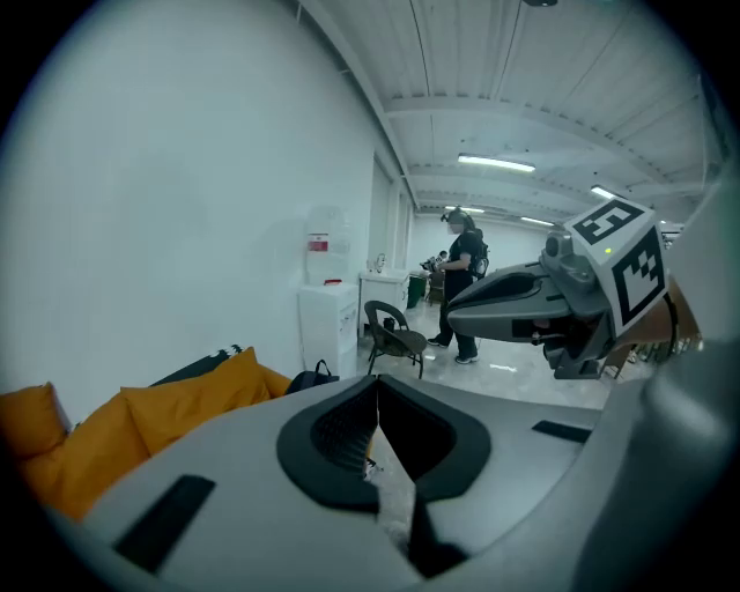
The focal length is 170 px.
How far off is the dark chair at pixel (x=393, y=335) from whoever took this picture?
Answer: 1.10 m
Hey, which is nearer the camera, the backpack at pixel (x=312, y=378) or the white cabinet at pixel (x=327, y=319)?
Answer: The backpack
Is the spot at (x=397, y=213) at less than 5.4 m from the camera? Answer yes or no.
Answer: Yes
